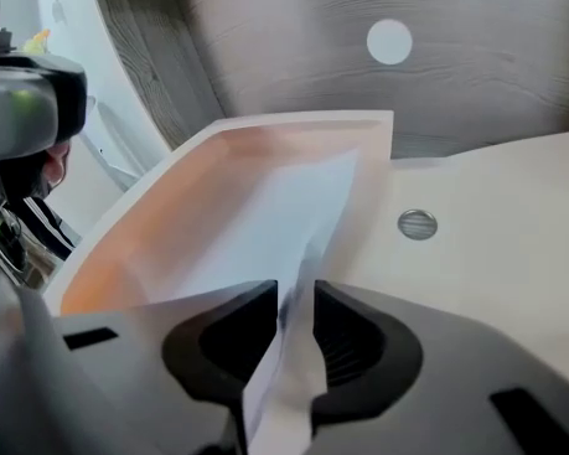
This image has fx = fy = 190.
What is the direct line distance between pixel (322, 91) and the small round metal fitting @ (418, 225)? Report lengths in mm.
I'd say 211 mm.

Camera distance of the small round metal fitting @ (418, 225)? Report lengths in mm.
It's about 124 mm away.

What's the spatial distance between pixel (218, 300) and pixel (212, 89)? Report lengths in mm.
377 mm or so.

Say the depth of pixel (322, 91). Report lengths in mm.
It's roughly 208 mm from the lens.

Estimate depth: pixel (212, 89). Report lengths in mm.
The depth is 292 mm.

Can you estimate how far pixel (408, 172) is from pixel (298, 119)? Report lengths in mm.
I'd say 122 mm.

